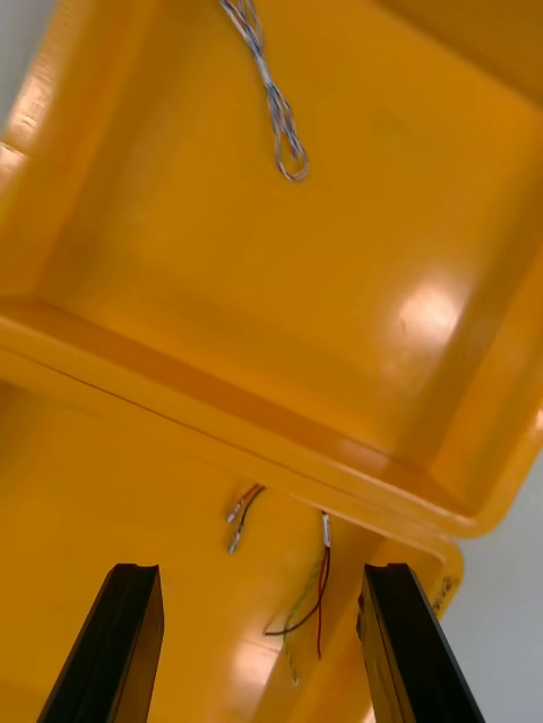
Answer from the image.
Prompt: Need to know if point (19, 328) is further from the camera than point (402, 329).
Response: nope

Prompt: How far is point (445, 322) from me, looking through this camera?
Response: 0.318 metres

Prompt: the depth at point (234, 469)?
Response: 0.248 metres

